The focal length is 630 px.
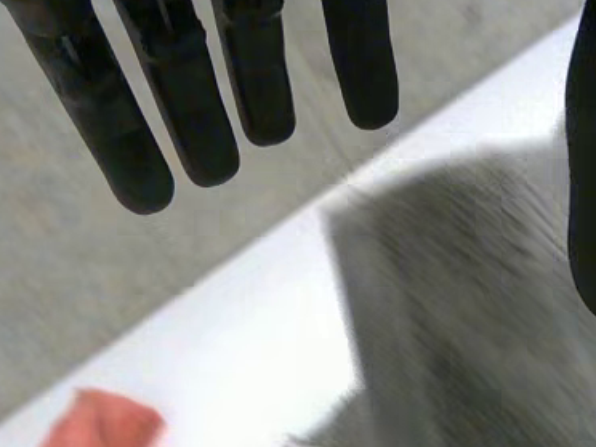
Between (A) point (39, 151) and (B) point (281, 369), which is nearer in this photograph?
(B) point (281, 369)

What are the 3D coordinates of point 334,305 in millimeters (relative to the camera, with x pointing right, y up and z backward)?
(27, -59, -452)

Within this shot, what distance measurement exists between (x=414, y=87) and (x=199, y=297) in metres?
0.341

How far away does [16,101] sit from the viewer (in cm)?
60.9

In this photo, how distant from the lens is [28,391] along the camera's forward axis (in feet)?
2.138

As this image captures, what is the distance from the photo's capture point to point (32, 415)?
2.006 feet

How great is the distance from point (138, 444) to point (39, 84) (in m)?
0.367

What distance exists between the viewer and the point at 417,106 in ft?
2.409

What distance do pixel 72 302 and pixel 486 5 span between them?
568 millimetres

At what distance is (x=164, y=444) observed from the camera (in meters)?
0.412

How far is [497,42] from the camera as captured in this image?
2.472ft

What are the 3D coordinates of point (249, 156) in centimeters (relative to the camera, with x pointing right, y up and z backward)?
(-5.1, 7.1, -68.4)

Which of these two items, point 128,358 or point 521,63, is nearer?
point 128,358

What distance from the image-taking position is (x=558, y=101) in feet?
1.795

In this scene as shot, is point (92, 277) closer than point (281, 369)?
No

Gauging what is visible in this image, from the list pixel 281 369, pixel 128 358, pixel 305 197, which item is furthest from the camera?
pixel 305 197

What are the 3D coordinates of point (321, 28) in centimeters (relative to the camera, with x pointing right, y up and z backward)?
(2.6, 20.7, -68.3)

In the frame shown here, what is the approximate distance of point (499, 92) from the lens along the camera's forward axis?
671 millimetres

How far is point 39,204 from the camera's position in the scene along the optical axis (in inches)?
24.72

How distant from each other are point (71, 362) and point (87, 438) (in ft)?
0.996

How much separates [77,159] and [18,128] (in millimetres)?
57

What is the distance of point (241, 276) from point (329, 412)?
0.294 m

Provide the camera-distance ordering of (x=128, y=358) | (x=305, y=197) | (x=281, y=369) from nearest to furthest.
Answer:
(x=281, y=369) < (x=128, y=358) < (x=305, y=197)
